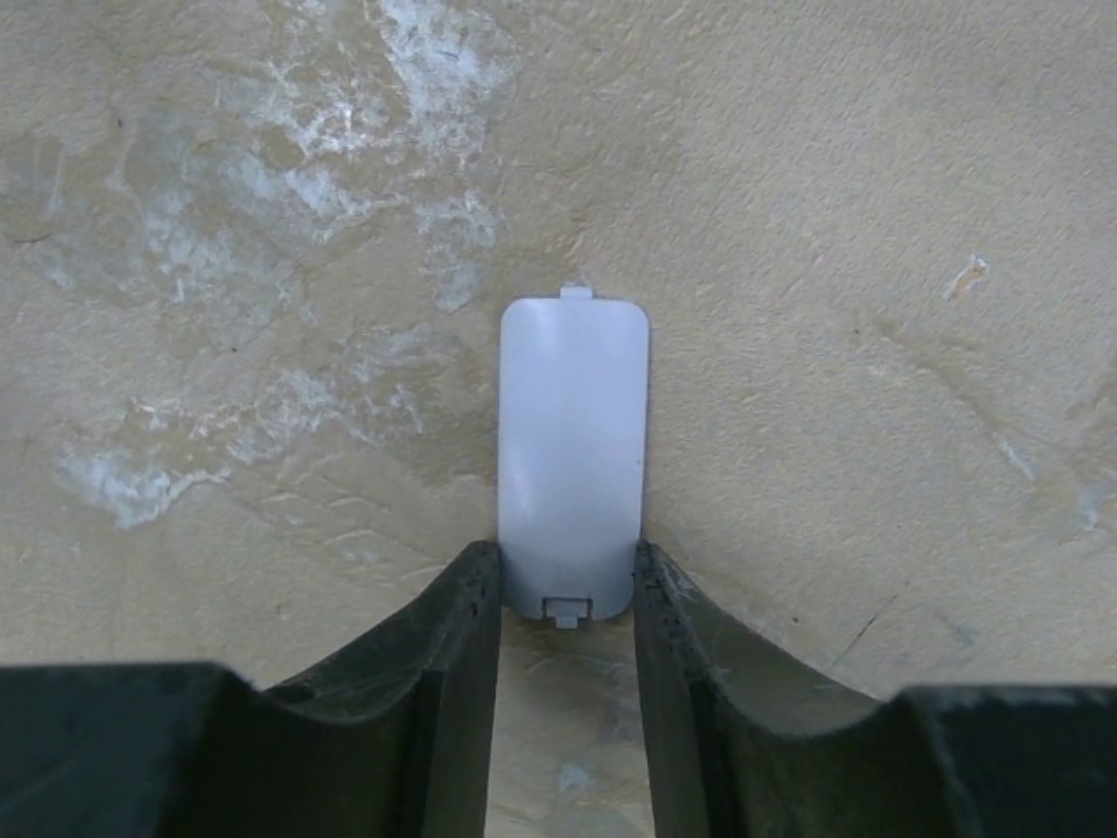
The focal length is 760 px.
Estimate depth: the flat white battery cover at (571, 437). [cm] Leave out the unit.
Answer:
14.3
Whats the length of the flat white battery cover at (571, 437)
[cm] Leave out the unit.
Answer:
6.6
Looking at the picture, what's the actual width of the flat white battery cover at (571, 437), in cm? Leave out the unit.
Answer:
2.8
